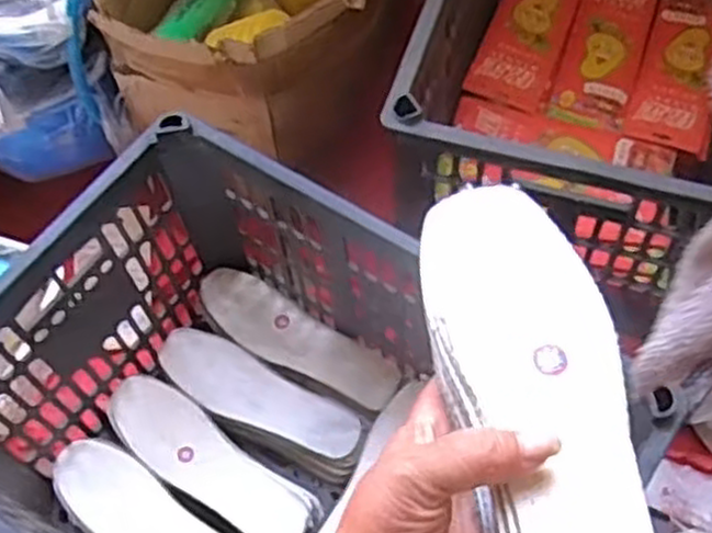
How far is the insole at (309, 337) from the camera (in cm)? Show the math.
Edge pixels: (200, 282), (391, 398)
True size ≈ 22.8 cm
Size in the image = √((391 - 200)² + (398 - 282)²) = 223 px
Focal length ≈ 830 px
Distance from the camera = focal length × true size / size in the image = 830 × 22.8 / 223 = 84.9 cm
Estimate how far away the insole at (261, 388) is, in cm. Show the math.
Edge pixels: (162, 344), (354, 452)
True size ≈ 22.0 cm
Size in the image = √((354 - 162)² + (452 - 344)²) = 220 px
Distance from the camera = focal length × true size / size in the image = 830 × 22.0 / 220 = 83.0 cm
